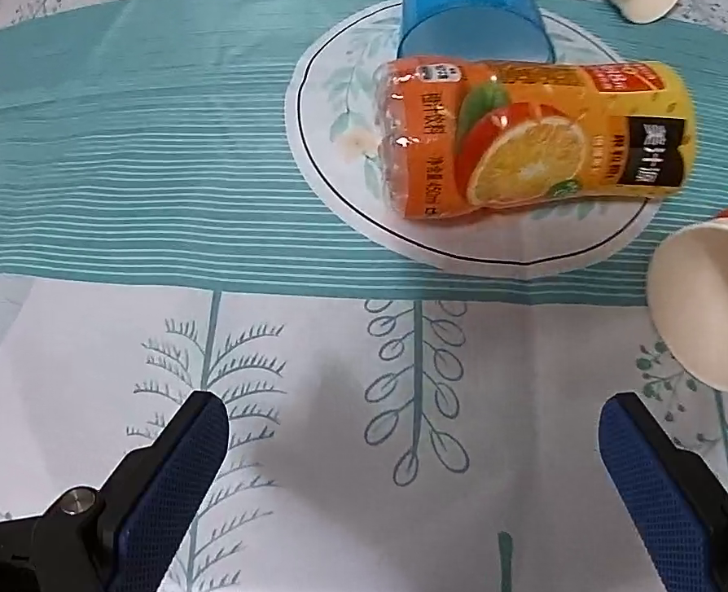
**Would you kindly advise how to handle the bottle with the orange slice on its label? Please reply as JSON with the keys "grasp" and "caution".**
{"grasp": "close the fingers across the narrow width of its body, near the middle", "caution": "it is lying on its side and may roll, and squeezing too hard could dent the plastic"}

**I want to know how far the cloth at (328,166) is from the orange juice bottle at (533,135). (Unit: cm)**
9.5cm

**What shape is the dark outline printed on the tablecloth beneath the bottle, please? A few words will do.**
A rounded oval or circle

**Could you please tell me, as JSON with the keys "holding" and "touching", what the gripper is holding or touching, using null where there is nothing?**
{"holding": null, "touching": null}

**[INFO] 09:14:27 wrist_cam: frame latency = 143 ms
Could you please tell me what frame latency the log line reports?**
The log line reports a frame latency of 143 ms.

